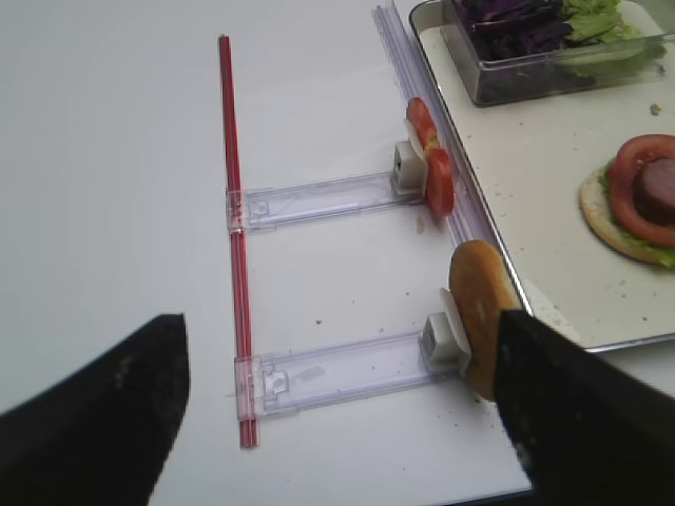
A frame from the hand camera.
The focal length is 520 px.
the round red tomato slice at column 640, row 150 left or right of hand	right
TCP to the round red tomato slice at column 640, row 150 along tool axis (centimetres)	27
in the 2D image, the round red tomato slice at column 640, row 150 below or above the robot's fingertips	above
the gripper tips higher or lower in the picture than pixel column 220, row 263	lower
